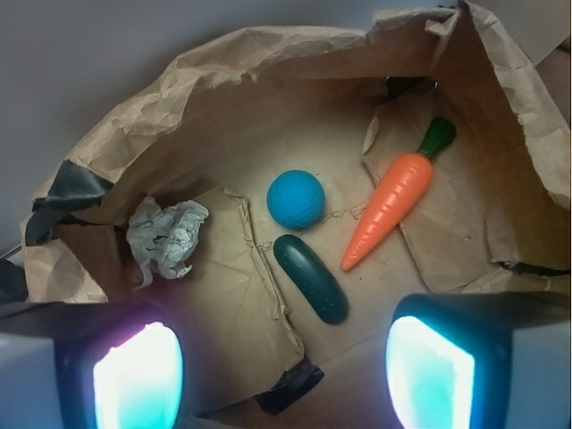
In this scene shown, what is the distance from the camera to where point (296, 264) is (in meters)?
0.21

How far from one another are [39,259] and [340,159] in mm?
195

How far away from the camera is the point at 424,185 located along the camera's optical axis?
197 millimetres

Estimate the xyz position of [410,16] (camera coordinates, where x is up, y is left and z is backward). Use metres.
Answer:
(0.078, -0.054, -0.107)

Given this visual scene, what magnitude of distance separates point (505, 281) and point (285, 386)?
0.17 metres

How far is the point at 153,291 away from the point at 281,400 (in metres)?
0.13

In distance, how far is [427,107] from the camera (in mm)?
203

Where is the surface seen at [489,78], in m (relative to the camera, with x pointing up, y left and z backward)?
(0.063, -0.097, -0.122)

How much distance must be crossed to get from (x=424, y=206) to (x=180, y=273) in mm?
183

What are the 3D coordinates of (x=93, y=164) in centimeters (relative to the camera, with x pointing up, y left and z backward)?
(2.6, 8.7, -14.0)

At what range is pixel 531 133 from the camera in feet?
0.37

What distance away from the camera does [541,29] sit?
0.16 m

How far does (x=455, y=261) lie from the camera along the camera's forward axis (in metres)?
0.20

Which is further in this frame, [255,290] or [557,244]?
[255,290]

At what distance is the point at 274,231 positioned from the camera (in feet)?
0.75

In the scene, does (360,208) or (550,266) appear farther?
(360,208)

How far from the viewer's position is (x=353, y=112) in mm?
221

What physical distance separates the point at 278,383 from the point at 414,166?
18.4cm

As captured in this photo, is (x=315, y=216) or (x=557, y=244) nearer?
(x=557, y=244)

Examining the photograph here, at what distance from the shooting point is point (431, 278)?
204 mm

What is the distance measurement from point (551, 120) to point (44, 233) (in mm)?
224
